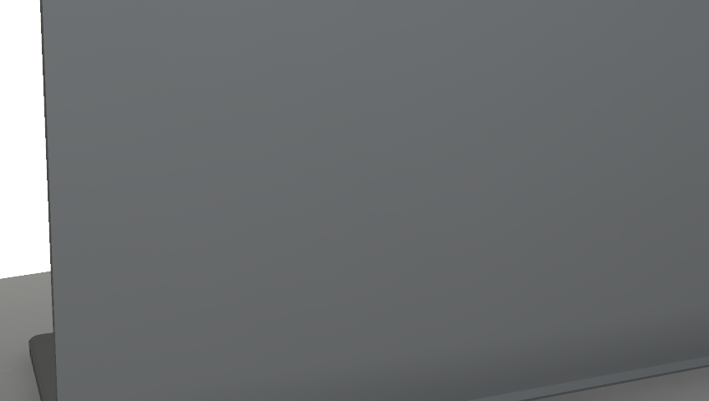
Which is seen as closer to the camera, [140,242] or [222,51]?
[222,51]

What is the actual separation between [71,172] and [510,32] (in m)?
0.15

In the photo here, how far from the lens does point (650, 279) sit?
432mm

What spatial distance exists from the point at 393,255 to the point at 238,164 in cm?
8.2

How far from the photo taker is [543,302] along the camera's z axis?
0.41 meters

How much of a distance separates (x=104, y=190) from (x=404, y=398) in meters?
0.18

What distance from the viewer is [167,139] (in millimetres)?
296

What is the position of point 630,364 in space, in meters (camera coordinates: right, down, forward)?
(0.139, 0.083, 0.469)

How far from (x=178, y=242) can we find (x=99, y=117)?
0.191 ft

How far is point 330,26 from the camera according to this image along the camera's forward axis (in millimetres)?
293

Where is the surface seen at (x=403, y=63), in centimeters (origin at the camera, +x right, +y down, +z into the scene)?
(1.6, -4.6, 31.2)

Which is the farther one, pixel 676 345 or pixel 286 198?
pixel 676 345

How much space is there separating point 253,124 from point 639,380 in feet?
0.90

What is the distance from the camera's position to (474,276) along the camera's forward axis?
0.39m

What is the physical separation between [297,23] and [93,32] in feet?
0.20

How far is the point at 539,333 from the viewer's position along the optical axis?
1.400 feet

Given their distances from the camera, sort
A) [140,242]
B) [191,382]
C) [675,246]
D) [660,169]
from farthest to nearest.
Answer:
[675,246]
[660,169]
[191,382]
[140,242]

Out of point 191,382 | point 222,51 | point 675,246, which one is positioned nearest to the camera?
point 222,51

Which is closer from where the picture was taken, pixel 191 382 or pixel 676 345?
pixel 191 382

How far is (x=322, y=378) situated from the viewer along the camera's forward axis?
1.281ft

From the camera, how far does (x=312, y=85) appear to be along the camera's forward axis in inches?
11.96

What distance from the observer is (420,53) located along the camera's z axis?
1.022 feet

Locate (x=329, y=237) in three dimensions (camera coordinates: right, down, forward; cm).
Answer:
(-0.9, 1.4, 34.6)
